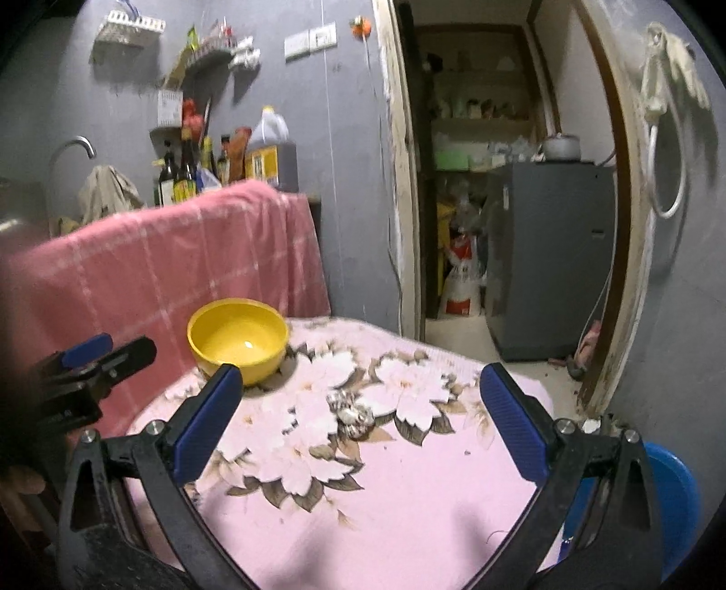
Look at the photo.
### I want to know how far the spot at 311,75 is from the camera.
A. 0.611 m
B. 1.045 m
A

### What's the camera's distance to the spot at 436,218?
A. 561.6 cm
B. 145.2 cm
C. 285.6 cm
B

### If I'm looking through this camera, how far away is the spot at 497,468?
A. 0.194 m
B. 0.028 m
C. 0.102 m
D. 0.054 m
A

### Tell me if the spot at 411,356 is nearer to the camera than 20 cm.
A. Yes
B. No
B

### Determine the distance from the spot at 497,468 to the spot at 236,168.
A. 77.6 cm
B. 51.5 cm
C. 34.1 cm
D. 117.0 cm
A

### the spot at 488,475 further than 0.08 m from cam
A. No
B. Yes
B

